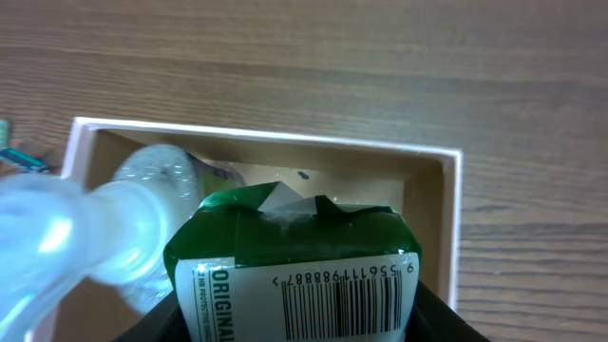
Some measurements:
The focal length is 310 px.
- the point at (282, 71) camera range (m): 0.260
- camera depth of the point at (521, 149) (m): 0.231
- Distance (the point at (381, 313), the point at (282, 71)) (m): 0.226
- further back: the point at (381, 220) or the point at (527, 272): point at (527, 272)
